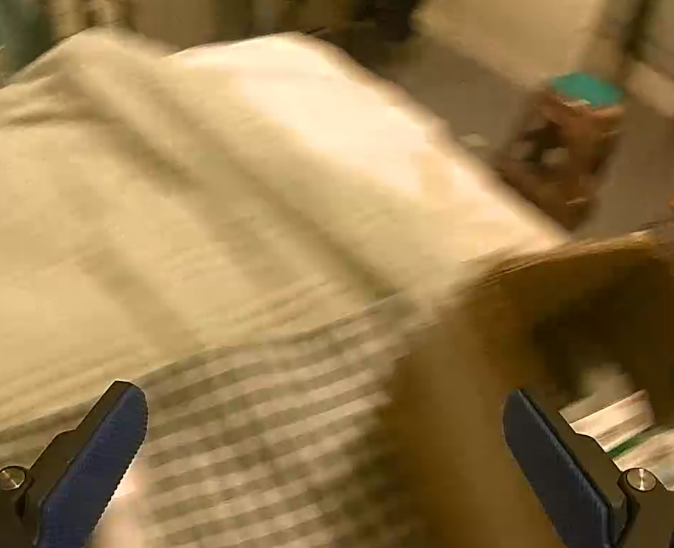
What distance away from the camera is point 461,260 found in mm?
430

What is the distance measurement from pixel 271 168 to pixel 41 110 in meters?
0.358

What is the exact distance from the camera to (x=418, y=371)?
23.1 centimetres

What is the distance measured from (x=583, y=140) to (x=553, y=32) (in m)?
1.092

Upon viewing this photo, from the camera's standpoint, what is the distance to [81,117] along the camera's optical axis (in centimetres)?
44.8

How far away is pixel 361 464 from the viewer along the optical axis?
0.290 metres

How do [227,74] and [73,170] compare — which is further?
[227,74]

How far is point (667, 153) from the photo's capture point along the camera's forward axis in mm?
1939

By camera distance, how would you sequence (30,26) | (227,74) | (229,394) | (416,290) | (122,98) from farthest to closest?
(30,26), (227,74), (122,98), (416,290), (229,394)

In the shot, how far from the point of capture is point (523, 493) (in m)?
0.172

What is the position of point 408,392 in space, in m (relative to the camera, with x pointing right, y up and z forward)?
(0.042, -0.068, 0.244)

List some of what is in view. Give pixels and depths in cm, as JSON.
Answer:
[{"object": "cream blanket", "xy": [129, 203], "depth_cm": 38.4}, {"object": "checked cloth", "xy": [271, 451], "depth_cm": 28.6}]

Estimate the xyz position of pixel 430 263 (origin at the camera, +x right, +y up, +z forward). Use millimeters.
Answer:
(87, 9, 403)

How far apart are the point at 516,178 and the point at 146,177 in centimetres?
126.8

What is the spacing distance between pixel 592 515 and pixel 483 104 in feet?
6.958

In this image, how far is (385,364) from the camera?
35.0 cm

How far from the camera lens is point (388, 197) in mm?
490

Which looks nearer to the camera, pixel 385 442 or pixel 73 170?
pixel 385 442
